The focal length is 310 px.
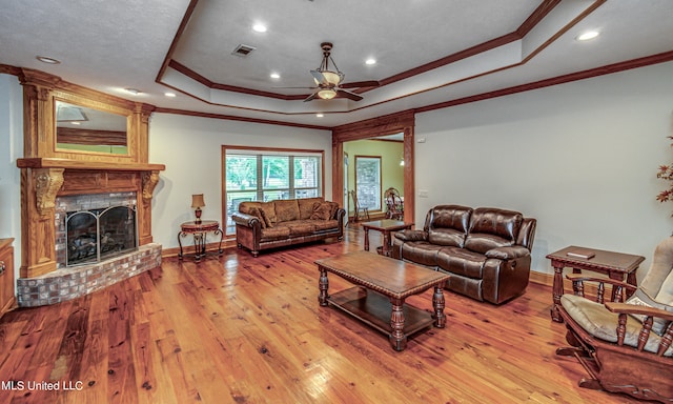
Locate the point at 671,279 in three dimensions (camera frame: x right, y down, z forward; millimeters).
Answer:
(2372, 547, 2176)

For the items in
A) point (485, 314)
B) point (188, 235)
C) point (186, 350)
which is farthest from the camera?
point (188, 235)

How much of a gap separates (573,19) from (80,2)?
3639 millimetres

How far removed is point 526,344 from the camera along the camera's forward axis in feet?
8.55

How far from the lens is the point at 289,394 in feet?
6.68

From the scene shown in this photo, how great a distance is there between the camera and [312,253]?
571cm

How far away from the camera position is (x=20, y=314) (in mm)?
3229

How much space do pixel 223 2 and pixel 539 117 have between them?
13.1 feet

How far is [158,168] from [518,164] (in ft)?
18.0

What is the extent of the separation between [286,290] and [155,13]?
10.0 ft

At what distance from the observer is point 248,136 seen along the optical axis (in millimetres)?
6402

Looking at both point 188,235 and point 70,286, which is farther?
point 188,235

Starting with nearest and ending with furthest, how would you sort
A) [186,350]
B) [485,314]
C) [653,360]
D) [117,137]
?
[653,360] < [186,350] < [485,314] < [117,137]

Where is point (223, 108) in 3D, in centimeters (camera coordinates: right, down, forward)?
(-199, -164, 540)

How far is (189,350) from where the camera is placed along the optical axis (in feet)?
8.33

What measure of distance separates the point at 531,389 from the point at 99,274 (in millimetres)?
4756

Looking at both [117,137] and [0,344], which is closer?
[0,344]

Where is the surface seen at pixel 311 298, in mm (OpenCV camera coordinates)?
(-291, 1131, 3613)

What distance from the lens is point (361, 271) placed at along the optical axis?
9.93ft

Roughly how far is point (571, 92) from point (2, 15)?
5.59 meters

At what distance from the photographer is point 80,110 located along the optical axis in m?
4.16

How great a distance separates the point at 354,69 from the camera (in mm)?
4191

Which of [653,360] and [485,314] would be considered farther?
[485,314]
